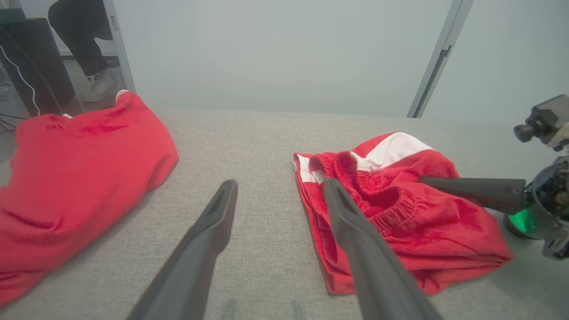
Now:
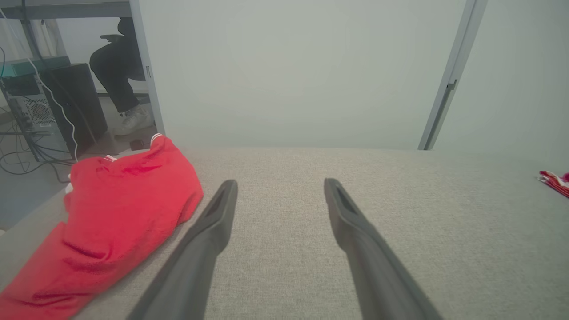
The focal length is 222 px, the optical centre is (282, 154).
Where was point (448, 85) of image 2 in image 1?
[441, 51]
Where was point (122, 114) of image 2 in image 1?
[90, 77]
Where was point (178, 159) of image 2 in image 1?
[148, 119]
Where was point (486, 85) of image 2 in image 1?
[478, 54]
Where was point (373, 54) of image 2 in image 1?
[367, 13]
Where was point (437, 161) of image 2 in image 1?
[429, 127]
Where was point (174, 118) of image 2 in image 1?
[147, 80]
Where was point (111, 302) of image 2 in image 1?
[68, 279]
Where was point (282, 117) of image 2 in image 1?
[268, 81]
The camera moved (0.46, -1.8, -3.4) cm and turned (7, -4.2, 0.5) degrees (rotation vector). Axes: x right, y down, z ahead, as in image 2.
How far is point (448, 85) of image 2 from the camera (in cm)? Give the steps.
Match in image 1: (441, 51)
Lens distortion: small
Without the rotation = (441, 51) rotated by (-7, 4.2, -0.5) degrees = (457, 76)
Parallax in x = 457 − 448 = 9 px, too small to triangulate
Depth by eye ≈ 74.5 cm
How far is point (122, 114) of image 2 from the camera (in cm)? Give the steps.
Match in image 1: (90, 77)
Lens distortion: too large to triangulate
Depth by eye ≈ 147.1 cm
